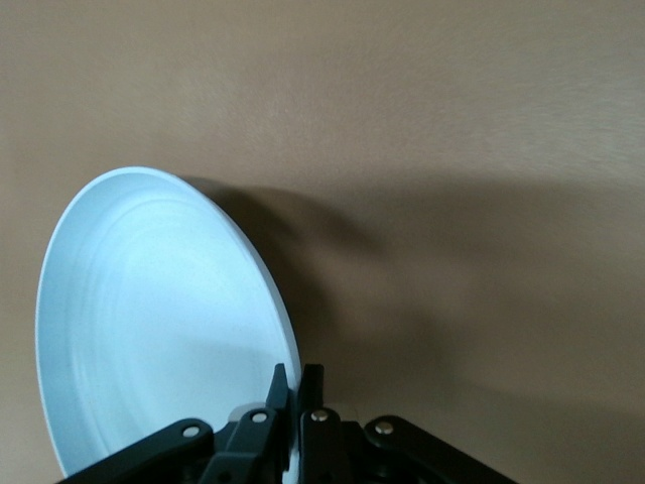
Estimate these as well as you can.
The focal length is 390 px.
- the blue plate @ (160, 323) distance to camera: 21 centimetres
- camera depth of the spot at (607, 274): 13 centimetres
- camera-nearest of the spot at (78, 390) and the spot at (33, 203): the spot at (78, 390)
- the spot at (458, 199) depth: 15 centimetres
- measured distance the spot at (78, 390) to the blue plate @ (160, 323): 7 centimetres
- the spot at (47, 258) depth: 21 centimetres
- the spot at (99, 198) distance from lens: 19 centimetres
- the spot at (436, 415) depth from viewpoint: 17 centimetres
